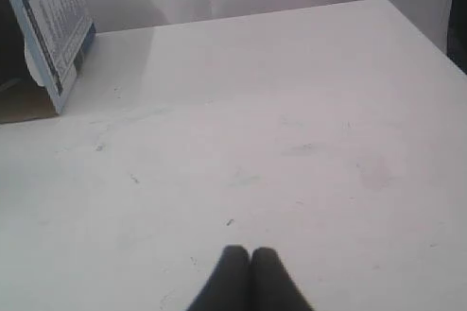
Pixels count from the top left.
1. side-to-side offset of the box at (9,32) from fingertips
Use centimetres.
Left 21.9 centimetres.
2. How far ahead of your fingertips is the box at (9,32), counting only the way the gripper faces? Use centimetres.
About 35.3 centimetres.
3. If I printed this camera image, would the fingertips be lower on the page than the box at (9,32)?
Yes.
